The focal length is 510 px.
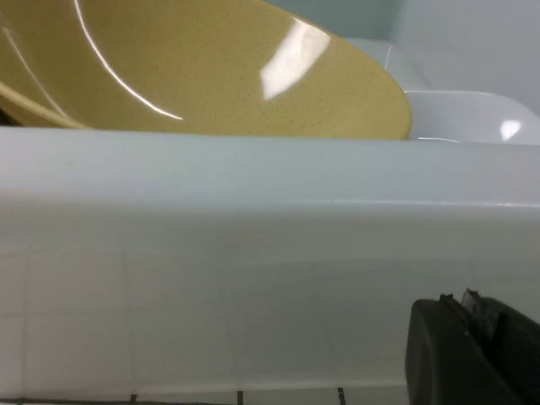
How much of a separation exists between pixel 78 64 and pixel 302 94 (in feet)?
0.441

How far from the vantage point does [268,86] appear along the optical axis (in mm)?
337

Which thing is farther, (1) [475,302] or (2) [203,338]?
(2) [203,338]

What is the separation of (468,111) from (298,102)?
0.409ft

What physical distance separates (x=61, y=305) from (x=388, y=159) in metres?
0.107

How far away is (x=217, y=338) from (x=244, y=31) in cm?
23.1

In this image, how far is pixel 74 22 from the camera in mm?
286

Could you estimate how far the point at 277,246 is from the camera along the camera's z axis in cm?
13.8

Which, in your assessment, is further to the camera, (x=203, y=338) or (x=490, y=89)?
(x=490, y=89)

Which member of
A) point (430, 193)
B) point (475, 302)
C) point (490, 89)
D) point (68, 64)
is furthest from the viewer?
point (490, 89)

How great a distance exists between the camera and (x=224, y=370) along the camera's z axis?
0.204 metres

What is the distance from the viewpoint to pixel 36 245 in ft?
0.432

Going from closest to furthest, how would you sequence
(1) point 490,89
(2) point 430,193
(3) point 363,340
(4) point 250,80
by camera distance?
1. (2) point 430,193
2. (3) point 363,340
3. (4) point 250,80
4. (1) point 490,89

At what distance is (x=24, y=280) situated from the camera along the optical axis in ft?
0.473

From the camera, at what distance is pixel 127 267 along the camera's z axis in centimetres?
14.2

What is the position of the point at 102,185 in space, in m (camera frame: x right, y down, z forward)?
(-0.041, -0.004, 0.123)

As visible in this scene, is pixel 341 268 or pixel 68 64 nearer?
pixel 341 268

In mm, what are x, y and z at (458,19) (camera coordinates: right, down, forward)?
(178, -173, 489)

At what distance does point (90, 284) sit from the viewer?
0.484ft

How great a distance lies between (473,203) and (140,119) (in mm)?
220

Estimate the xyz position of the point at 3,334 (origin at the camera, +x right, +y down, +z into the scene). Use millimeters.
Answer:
(-89, 44, 169)

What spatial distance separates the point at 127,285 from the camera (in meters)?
0.149
